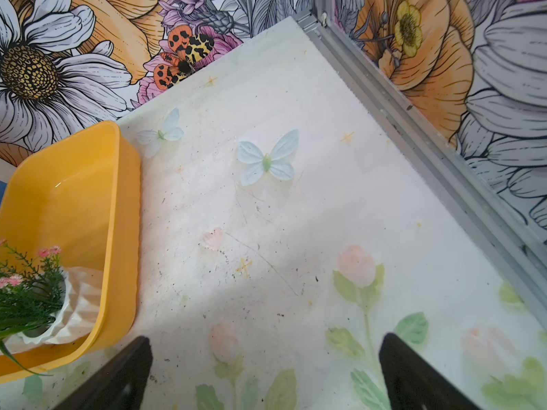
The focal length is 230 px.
fingertips to the box near column 125, row 213 under 20 inches? (yes/no)

yes

